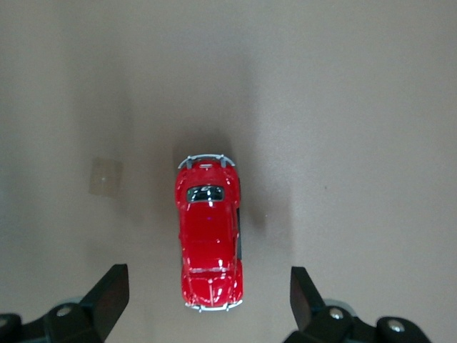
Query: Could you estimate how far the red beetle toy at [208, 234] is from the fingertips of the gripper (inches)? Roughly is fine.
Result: The fingertips are 1 inch from the red beetle toy at [208, 234].
